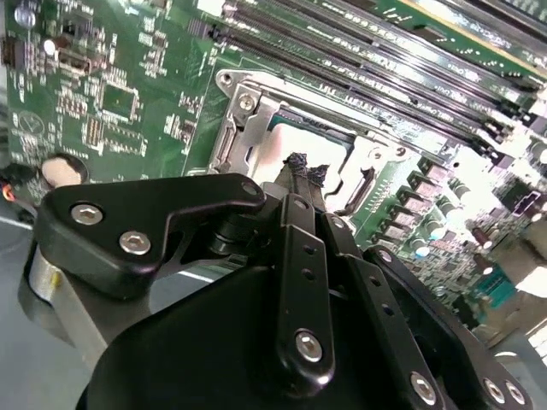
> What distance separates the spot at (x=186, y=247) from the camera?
10.1cm
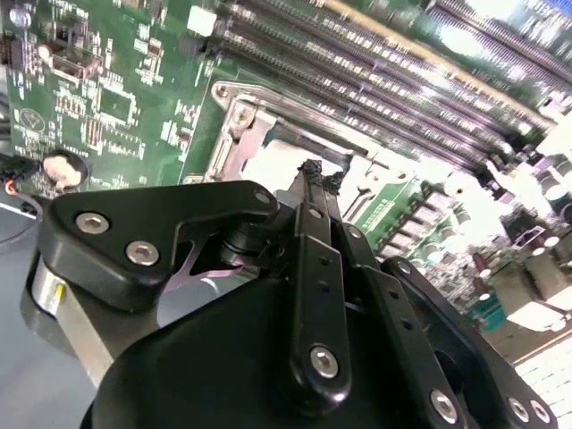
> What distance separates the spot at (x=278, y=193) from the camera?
13.5cm
